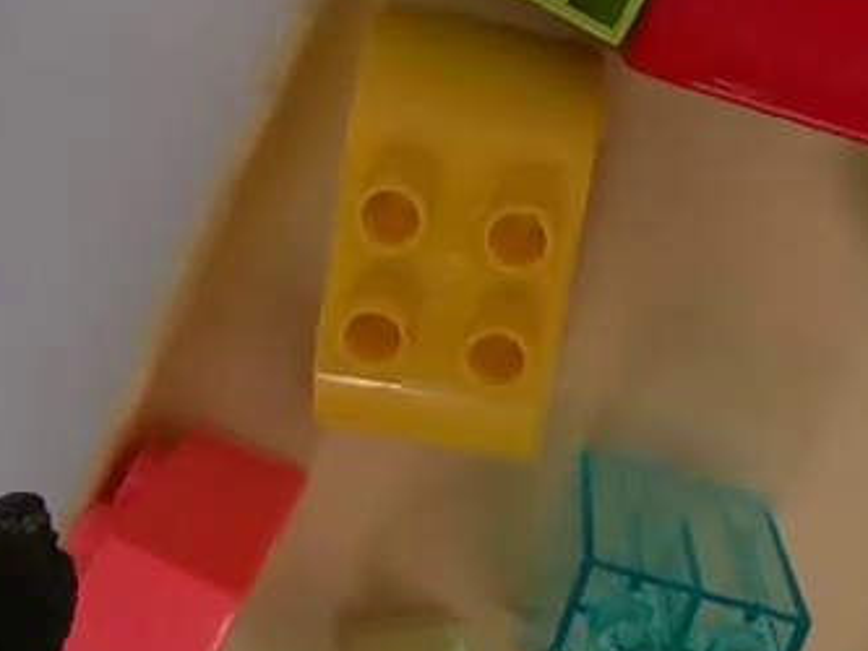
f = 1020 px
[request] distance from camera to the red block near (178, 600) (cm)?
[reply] The range from the camera to the red block near (178, 600) is 13.4 centimetres.
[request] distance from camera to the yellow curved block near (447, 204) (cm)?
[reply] The range from the camera to the yellow curved block near (447, 204) is 13.3 centimetres.
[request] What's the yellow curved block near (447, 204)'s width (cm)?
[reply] From the image, the width of the yellow curved block near (447, 204) is estimated at 3.1 centimetres.
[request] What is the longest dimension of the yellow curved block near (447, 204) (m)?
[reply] End to end, the yellow curved block near (447, 204) spans about 0.059 metres.
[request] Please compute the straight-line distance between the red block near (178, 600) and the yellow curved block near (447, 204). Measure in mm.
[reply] A string stretched from the red block near (178, 600) to the yellow curved block near (447, 204) would measure 64 millimetres.
